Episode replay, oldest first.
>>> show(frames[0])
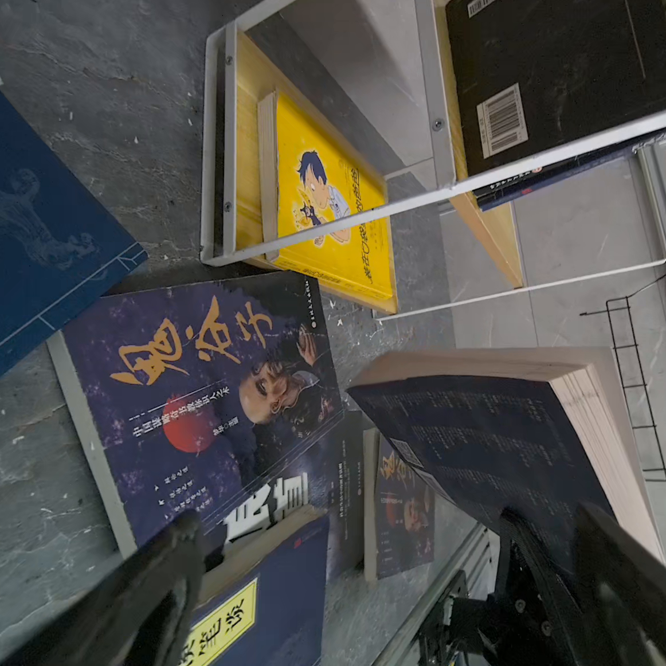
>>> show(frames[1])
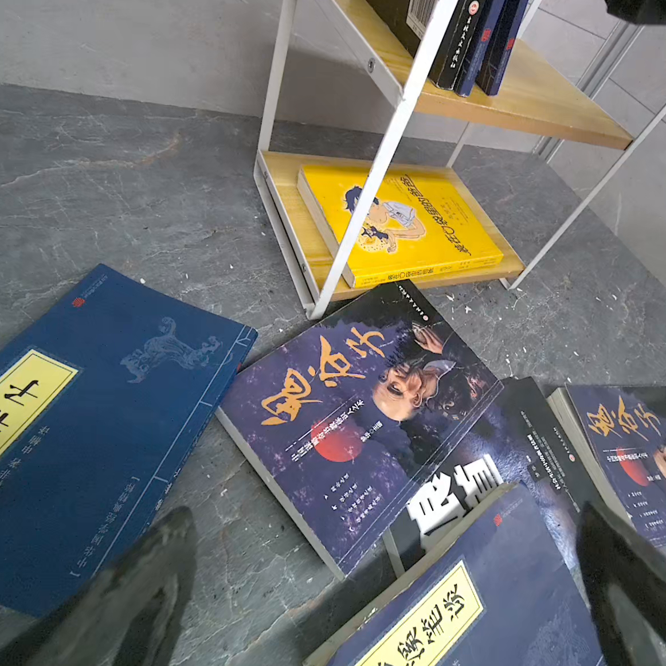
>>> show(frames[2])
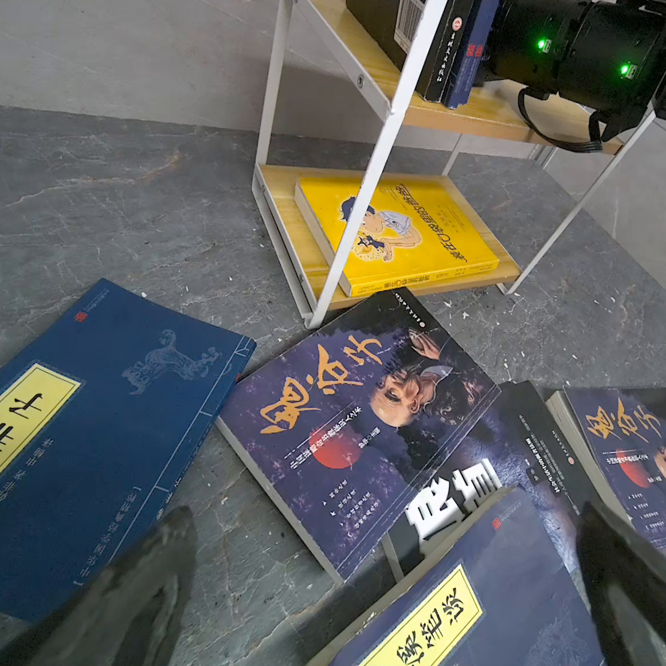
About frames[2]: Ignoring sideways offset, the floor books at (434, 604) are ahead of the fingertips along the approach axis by 7 cm.
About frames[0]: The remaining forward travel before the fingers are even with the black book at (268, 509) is 14 cm.
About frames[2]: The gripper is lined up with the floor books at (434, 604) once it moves 3 cm to the right and 17 cm down.
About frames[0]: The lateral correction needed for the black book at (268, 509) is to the left.
